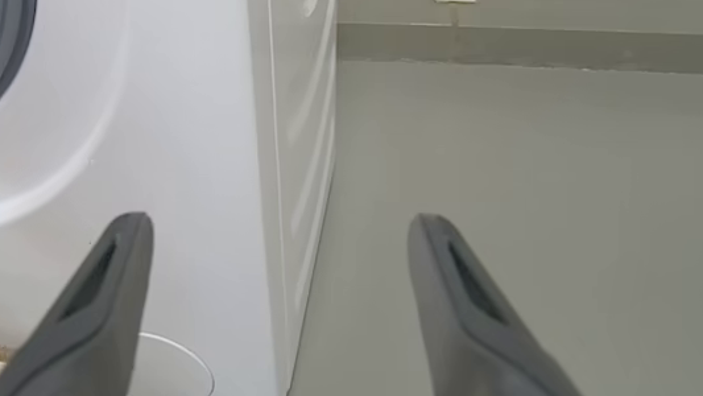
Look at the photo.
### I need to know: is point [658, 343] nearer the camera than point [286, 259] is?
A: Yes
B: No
B

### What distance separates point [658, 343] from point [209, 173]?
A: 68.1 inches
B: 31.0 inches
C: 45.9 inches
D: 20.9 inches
D

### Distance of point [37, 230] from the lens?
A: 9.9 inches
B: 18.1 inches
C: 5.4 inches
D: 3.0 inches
B

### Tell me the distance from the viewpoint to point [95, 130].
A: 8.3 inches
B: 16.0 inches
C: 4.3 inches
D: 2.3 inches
B

